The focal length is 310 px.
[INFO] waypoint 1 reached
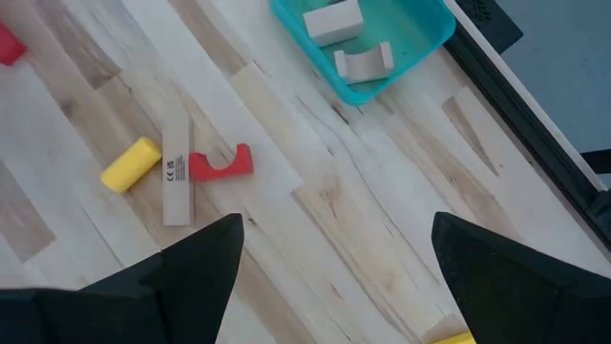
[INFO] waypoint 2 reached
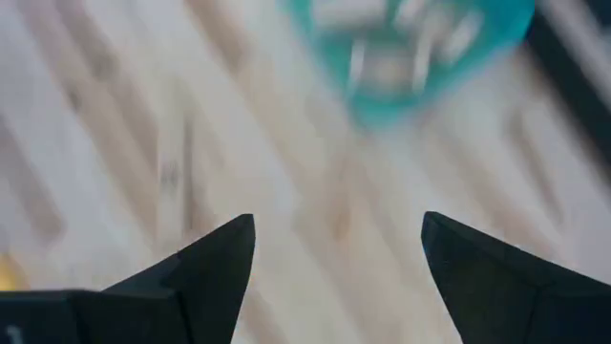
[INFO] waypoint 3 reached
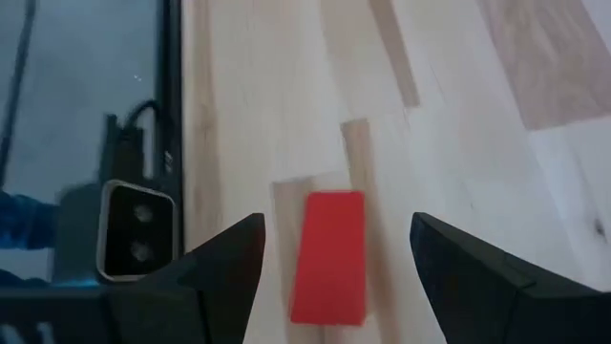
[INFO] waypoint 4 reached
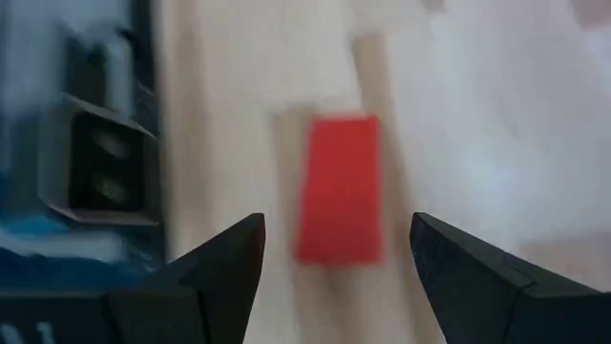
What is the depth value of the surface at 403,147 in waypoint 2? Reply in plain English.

The estimated depth of the surface at 403,147 in waypoint 2 from the camera is 11.2 inches.

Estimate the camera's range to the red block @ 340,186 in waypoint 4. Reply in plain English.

The red block @ 340,186 in waypoint 4 has a depth from the camera of 4.8 inches.

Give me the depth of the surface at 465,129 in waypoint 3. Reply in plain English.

The camera is separated from the surface at 465,129 in waypoint 3 by 6.2 inches.

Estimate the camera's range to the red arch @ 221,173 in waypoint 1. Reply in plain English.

The distance from the camera to the red arch @ 221,173 in waypoint 1 is 13.0 inches.

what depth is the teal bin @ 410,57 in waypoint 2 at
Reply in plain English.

The teal bin @ 410,57 in waypoint 2 sits 9.9 inches from the camera.

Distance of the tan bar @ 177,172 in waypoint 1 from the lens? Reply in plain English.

Judging by eye, the tan bar @ 177,172 in waypoint 1 is 13.5 inches from the camera.

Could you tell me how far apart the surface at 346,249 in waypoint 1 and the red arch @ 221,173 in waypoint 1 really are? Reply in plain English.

Straight-line distance, the surface at 346,249 in waypoint 1 to the red arch @ 221,173 in waypoint 1: 6.3 inches.

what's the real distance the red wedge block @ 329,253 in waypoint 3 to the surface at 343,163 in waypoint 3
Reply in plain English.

Measured point to point, the red wedge block @ 329,253 in waypoint 3 and the surface at 343,163 in waypoint 3 are 2.0 inches apart.

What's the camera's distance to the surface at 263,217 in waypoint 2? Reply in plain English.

Seen from the camera, the surface at 263,217 in waypoint 2 lies at a depth of 12.4 inches.

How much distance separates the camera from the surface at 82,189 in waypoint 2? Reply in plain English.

The distance between the lens and the surface at 82,189 in waypoint 2 is 13.9 inches.

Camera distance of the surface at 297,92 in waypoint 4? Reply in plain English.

The surface at 297,92 in waypoint 4 appears at a camera distance of 6.0 inches.

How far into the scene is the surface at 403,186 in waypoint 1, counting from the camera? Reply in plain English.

The depth of the surface at 403,186 in waypoint 1 is 14.0 inches.

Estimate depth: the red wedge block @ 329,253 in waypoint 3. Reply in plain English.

Relative to the camera, the red wedge block @ 329,253 in waypoint 3 sits at a depth of 5.4 inches.

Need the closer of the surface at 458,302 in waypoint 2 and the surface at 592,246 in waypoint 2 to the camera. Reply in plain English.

Weighing the surface at 458,302 in waypoint 2 against the surface at 592,246 in waypoint 2 for camera distance, the nearer is the surface at 458,302 in waypoint 2.

